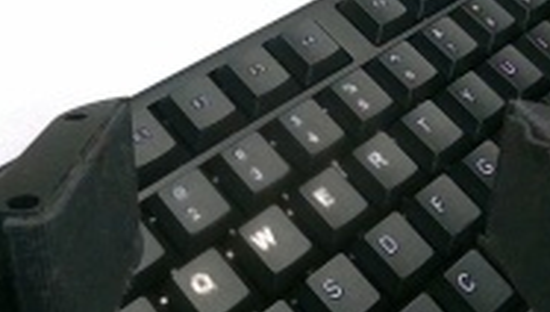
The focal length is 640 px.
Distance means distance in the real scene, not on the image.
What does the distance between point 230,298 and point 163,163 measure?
39 mm

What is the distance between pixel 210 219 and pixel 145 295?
23mm

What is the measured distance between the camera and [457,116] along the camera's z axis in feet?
0.590

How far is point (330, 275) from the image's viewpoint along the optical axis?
14.6 centimetres

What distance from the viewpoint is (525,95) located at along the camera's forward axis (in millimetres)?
188

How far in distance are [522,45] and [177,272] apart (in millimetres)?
128

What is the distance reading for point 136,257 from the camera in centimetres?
10.7

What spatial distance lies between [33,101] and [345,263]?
0.331 ft

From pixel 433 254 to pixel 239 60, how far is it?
73mm

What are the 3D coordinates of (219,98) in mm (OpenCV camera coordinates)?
(-14, -14, 166)

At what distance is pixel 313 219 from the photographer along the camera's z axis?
155mm

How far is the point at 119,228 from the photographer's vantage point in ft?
0.324

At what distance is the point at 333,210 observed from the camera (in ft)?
0.508

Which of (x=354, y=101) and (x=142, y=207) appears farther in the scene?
(x=354, y=101)

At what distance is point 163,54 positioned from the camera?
0.658 feet

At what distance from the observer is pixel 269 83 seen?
17.2cm

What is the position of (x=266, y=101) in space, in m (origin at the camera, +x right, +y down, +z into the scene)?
(-0.002, -0.014, 0.171)

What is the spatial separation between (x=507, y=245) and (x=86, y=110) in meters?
0.071

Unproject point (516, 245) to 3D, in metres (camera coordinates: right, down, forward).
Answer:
(0.037, 0.014, 0.098)
